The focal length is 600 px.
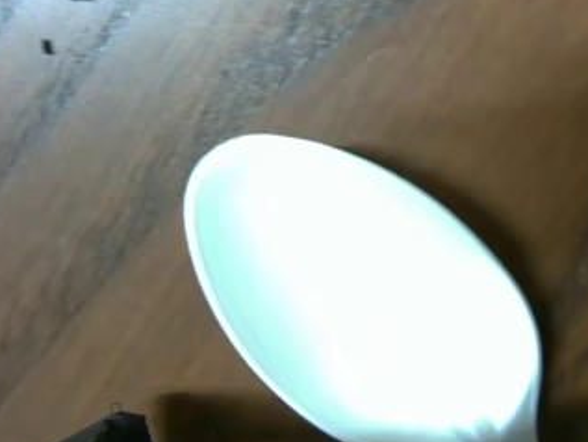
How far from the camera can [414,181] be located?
9.0 cm

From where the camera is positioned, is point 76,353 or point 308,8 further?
point 76,353

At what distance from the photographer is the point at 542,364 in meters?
0.094

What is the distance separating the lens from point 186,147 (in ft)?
0.307

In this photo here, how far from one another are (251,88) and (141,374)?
0.051 metres

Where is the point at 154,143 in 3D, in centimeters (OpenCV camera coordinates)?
(-2.0, -1.1, 9.4)

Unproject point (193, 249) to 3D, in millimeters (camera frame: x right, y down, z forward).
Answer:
(-15, 4, 96)

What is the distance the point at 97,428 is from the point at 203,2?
0.062 meters

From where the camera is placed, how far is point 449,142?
0.287 feet

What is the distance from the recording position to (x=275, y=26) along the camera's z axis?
8.7cm

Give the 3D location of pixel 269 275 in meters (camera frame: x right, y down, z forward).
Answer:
(-0.003, 0.009, 0.095)

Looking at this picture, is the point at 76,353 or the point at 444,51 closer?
the point at 444,51

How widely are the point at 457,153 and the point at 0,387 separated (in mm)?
85

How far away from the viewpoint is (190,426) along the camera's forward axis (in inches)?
4.24

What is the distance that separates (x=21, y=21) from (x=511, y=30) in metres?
0.068

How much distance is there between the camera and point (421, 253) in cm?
9.0

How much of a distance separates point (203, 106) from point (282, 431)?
56 millimetres

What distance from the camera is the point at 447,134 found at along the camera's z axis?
0.087 m

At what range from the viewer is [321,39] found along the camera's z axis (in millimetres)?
86
